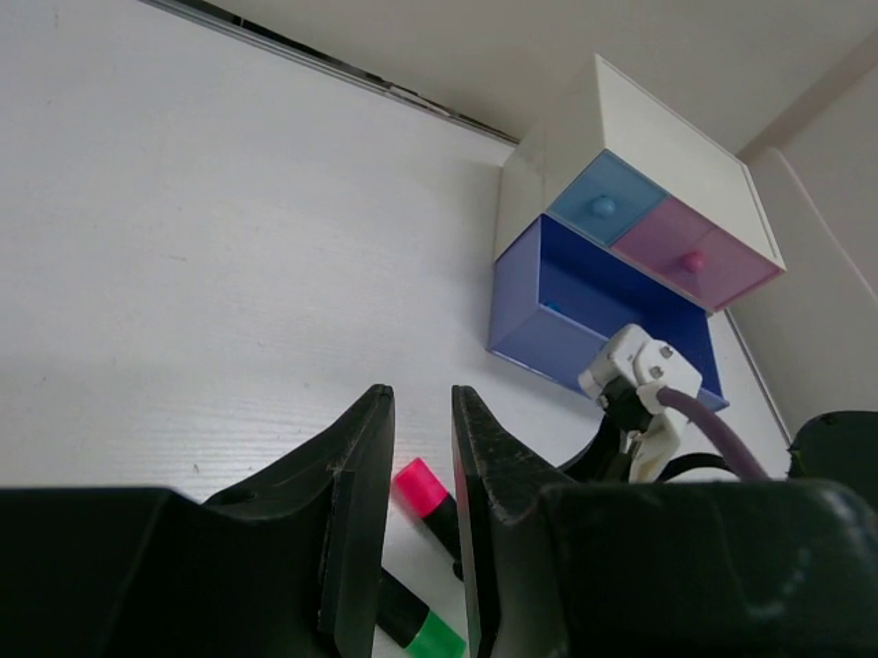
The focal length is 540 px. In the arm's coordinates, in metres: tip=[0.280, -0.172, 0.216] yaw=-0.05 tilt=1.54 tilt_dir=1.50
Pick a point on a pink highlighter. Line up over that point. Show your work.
Pink highlighter: pixel (419, 490)
Going straight down, the gripper lands at: (244, 561)
Offset right in the picture: about 0.099 m
Offset up in the picture: about 0.055 m
Picture right, in the arm's axes = (cos(yaw), sin(yaw)) = (cos(-0.05), sin(-0.05)) = (0.999, -0.050)
Picture up, in the arm's axes = (-sin(yaw), cos(yaw)) = (0.050, 0.999)
Move = offset right * picture right + offset up * picture up = 0.099 * (0.999, -0.050) + 0.055 * (0.050, 0.999) = (0.102, 0.050) m
Goal = tip + move = (0.280, -0.172) + (0.102, 0.050) = (0.382, -0.122) m
Length of the move = sqrt(0.102^2 + 0.050^2) = 0.114 m
Lined up to begin with (within 0.02 m)? 0.114 >= 0.02, so no
